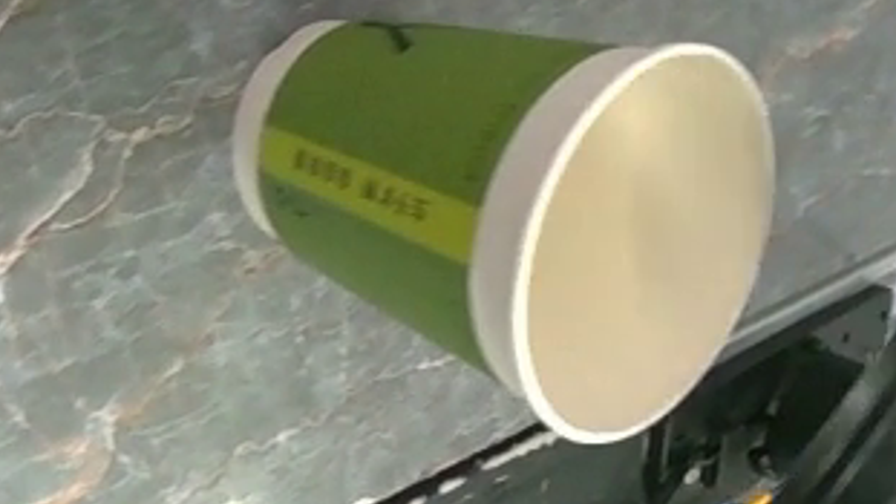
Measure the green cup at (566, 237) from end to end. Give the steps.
True size ≈ 12.4 cm
Edge pixels: (251, 214), (762, 252)
Size in pixels = √((762 - 251)² + (252 - 214)²) = 512 px
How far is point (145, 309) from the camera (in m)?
0.303
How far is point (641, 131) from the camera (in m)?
0.259
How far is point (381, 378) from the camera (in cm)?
37.8
